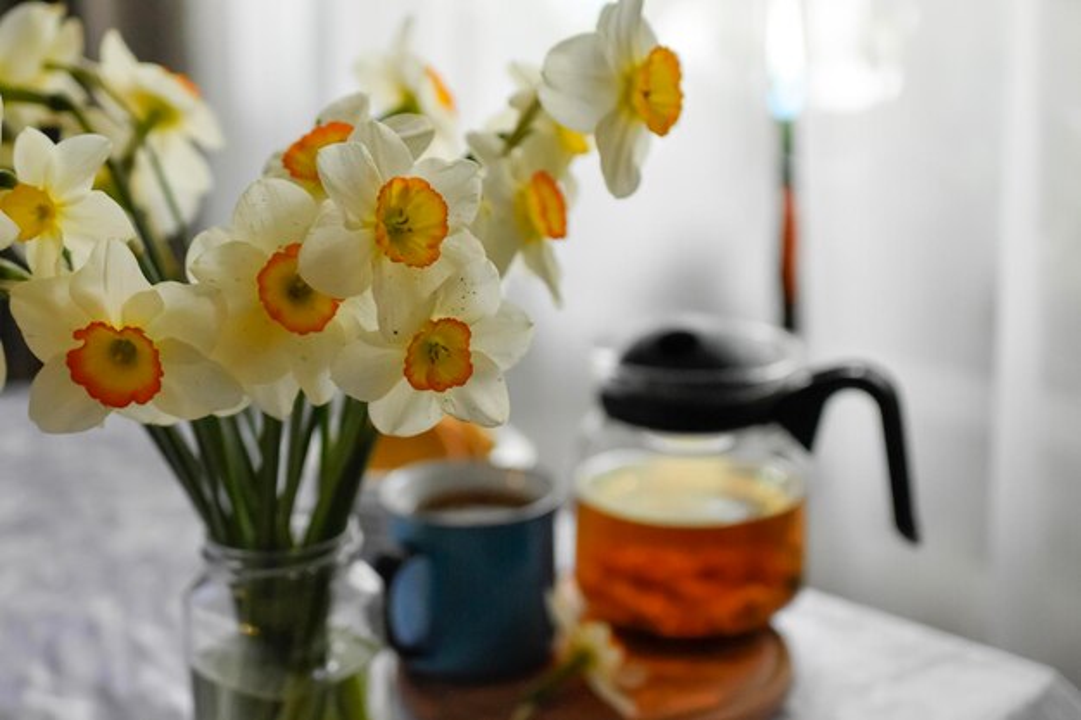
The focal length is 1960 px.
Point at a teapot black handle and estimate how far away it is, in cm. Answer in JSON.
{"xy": [893, 425], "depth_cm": 95.2}
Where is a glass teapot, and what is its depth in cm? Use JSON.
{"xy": [708, 475], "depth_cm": 101.4}
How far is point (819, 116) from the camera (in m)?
1.183
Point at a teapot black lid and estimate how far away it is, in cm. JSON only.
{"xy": [700, 375], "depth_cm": 95.9}
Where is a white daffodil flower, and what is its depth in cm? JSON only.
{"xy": [271, 299], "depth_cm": 70.4}
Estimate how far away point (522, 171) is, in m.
0.784
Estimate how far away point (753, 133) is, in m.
1.255
